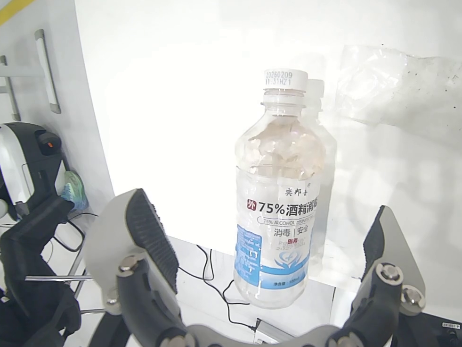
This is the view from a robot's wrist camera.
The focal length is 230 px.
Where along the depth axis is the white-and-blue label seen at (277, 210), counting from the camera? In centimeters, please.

15.2

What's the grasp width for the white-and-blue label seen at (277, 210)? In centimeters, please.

5.5

